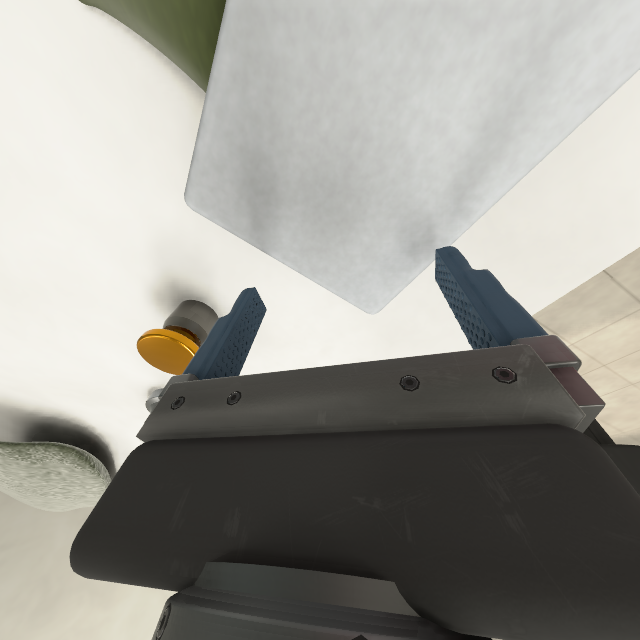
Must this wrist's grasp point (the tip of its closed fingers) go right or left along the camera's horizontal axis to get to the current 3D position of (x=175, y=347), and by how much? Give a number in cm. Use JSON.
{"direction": "left", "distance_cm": 19.9}

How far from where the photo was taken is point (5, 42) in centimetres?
20.3

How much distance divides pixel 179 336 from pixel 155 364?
0.07 metres

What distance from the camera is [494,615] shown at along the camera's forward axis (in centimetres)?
3.2

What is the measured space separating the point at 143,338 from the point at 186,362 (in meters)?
0.06

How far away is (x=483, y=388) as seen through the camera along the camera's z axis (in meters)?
0.05

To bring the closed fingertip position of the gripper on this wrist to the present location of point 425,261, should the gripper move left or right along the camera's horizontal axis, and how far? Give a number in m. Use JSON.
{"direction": "right", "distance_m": 0.057}

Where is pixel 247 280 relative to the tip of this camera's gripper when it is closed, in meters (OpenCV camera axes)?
(-0.115, -0.032, 0.185)

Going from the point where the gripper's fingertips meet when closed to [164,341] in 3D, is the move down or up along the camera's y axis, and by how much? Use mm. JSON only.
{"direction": "down", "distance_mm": 51}

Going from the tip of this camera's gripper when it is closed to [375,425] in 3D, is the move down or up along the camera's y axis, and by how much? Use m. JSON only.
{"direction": "down", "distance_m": 0.047}

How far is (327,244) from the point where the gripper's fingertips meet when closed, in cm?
2.8

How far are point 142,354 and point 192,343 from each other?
75 mm

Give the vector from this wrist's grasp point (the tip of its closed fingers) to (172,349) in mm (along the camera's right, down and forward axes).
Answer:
(-205, 62, 160)

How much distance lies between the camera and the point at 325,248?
6.30 inches

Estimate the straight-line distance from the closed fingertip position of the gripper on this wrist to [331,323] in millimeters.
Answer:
225

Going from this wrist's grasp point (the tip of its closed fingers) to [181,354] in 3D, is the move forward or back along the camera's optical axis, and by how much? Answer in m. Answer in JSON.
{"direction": "forward", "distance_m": 0.165}

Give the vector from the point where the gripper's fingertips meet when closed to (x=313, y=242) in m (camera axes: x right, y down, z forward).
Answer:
(-0.017, -0.028, 0.006)

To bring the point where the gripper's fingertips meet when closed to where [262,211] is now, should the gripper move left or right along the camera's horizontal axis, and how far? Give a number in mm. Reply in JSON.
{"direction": "left", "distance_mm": 48}

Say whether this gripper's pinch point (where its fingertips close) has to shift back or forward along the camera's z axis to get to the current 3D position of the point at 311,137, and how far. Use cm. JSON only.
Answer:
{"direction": "back", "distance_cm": 3.0}

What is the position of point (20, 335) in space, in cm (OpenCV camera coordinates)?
(-58.3, 3.0, 46.8)
